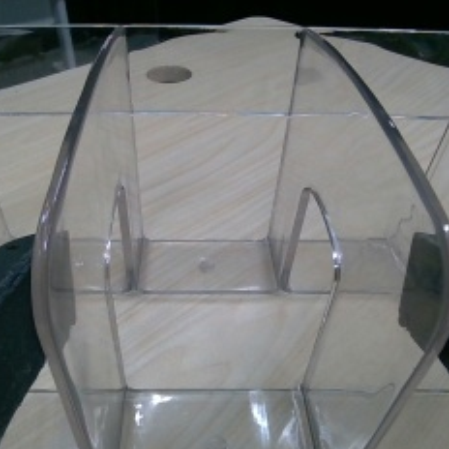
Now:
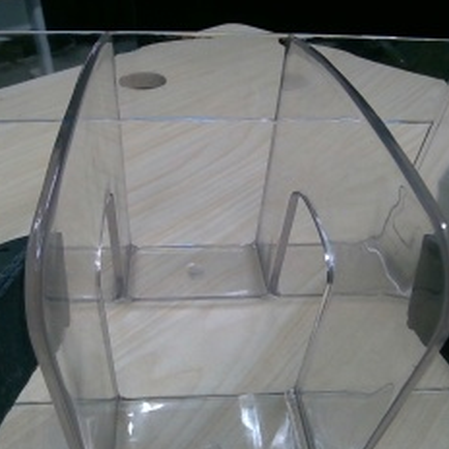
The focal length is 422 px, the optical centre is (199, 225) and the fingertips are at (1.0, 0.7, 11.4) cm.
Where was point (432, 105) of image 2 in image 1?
out of view
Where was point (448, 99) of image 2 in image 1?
out of view
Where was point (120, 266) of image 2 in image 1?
[131, 258]
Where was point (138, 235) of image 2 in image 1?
[151, 228]
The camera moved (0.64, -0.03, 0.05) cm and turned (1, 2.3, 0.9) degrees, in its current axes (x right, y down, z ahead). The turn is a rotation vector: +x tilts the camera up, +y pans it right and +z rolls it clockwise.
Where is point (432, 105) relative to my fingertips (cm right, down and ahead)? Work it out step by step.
Match in image 1: out of view, so can't triangulate
Estimated depth ≈ 20.4 cm
Right of the camera = (x − centre x) × depth / focal length = (432 − 199) × 20.4 / 422 = 11.3 cm
Down from the camera = (y − centre y) × depth / focal length = (105 − 225) × 20.4 / 422 = -5.8 cm
Offset = (right, down, depth) − fingertips = (11.3, -5.8, 20.4) − (1.0, 0.7, 11.4) = (10.3, -6.5, 9.0) cm
Between the fingers? no
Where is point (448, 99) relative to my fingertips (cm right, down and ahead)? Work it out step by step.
Match in image 1: out of view, so can't triangulate
Estimated depth ≈ 20.2 cm
Right of the camera = (x − centre x) × depth / focal length = (448 − 199) × 20.2 / 422 = 11.9 cm
Down from the camera = (y − centre y) × depth / focal length = (99 − 225) × 20.2 / 422 = -6.0 cm
Offset = (right, down, depth) − fingertips = (11.9, -6.0, 20.2) − (1.0, 0.7, 11.4) = (10.9, -6.7, 8.8) cm
Between the fingers? no
